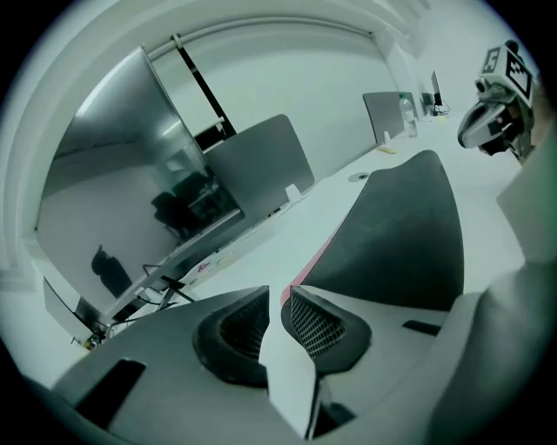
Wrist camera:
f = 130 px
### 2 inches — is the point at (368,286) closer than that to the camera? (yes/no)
No.

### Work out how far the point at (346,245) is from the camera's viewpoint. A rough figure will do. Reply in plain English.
About 7 inches.

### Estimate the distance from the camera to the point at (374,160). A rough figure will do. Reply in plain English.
16 inches from the camera.

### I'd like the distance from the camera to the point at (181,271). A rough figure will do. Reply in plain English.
14 inches or so.

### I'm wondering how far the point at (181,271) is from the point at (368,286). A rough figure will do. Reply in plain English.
They're about 19 inches apart.

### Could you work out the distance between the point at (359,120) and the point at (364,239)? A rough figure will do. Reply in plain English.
Best guess: 39 inches.

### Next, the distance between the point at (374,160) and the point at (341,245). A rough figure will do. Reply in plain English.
My estimate is 17 inches.

